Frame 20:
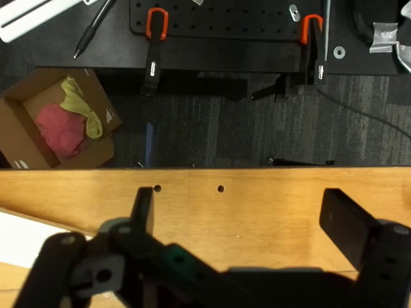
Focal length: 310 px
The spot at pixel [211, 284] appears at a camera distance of 8.1 cm.
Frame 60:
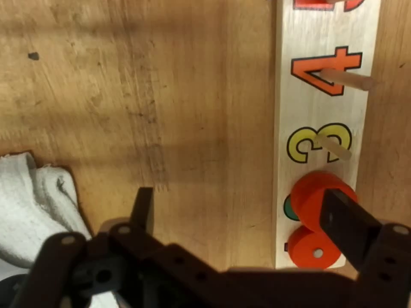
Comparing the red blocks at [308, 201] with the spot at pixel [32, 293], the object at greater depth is the red blocks at [308, 201].
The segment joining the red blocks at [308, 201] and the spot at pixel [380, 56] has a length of 10.0 cm.
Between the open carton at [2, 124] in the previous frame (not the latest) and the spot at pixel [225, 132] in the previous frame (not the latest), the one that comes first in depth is the open carton at [2, 124] in the previous frame (not the latest).
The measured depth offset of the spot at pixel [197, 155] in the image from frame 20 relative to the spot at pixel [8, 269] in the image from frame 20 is 91.7 cm.
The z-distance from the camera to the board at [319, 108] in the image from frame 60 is 20.0 cm.
